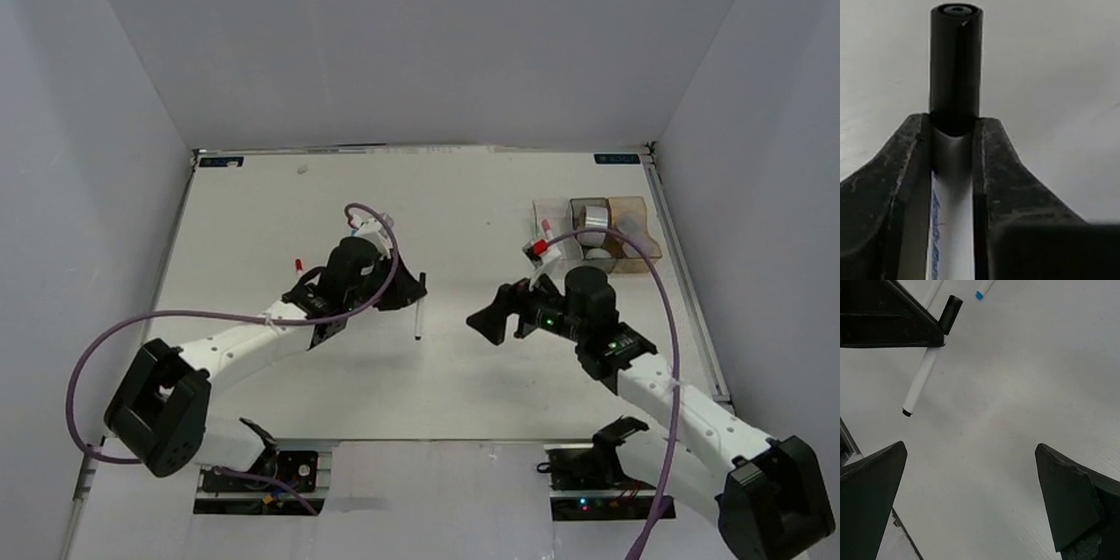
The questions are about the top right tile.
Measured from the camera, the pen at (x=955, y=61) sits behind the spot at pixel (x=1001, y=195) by 3.5 cm.
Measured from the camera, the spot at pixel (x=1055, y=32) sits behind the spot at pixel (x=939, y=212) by 18.8 cm.
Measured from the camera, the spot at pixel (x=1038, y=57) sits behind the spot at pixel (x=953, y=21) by 20.8 cm.
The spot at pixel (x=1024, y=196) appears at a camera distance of 9.3 cm.
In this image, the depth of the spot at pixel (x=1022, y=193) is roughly 9.4 cm.
